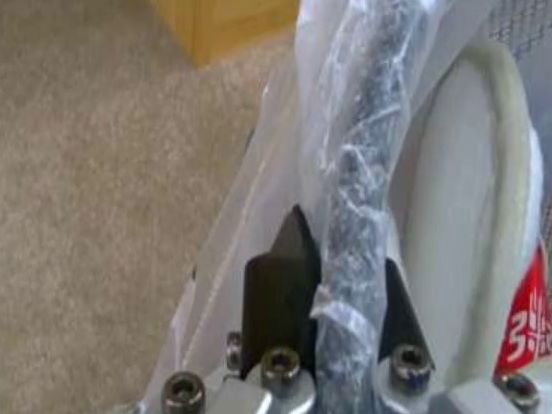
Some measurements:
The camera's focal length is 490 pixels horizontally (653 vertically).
Question: How much further from the lens than the spot at pixel <59, 274> is the spot at pixel <29, 65>, in meters? Format: JSON
Answer: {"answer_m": 0.127}

Question: How much further from the lens than the spot at pixel <129, 195> is the spot at pixel <221, 120>, in meters? Format: JSON
Answer: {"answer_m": 0.077}

Question: How much further from the lens than the spot at pixel <92, 246> is the spot at pixel <249, 108>, in meters? Format: JSON
Answer: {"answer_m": 0.130}

Question: I'm checking: the spot at pixel <178, 206> further than 1 metre from the camera? Format: JSON
Answer: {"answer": false}

Question: How far off is the spot at pixel <59, 274> from the spot at pixel <129, 195>, in meters? Format: JSON
Answer: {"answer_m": 0.094}

